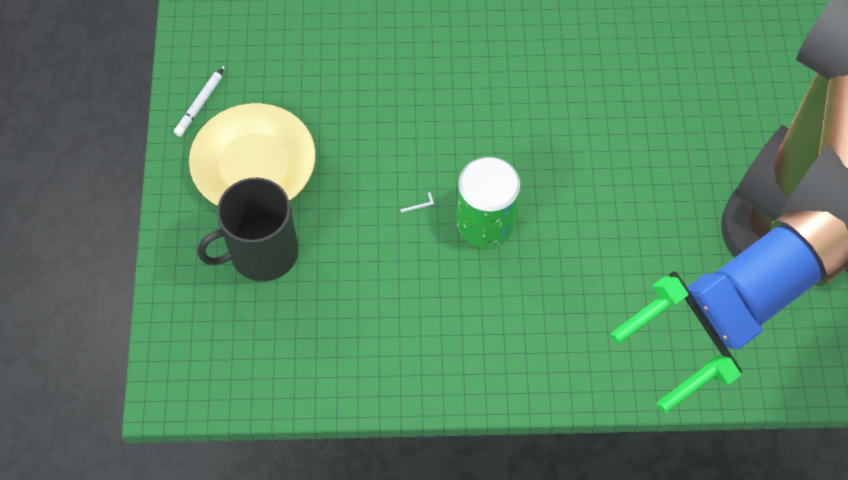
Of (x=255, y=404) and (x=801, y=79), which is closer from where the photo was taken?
(x=255, y=404)

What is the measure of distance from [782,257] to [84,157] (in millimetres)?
1734

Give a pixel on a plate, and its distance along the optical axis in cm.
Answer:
[252,150], 164.8 cm

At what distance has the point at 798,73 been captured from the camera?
1.706m

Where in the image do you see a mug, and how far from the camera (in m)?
(254, 220), 1.598 m

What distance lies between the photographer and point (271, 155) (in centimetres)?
164.5

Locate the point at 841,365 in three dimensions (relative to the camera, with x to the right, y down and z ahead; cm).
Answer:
(50.7, 15.2, 152.2)

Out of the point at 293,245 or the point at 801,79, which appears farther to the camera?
the point at 801,79

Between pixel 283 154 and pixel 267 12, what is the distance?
0.233m

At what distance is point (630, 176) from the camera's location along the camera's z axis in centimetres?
163.6

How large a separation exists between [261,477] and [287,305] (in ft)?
2.645

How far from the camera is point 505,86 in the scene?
66.81 inches

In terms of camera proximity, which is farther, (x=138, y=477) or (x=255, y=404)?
(x=138, y=477)

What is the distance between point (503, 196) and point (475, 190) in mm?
34

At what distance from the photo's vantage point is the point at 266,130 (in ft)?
5.445

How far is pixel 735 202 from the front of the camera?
158.0 cm

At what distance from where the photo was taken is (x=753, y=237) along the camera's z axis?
5.113 feet

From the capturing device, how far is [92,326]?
2401 mm

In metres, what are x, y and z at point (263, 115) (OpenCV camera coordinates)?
(-0.213, -0.165, 1.660)
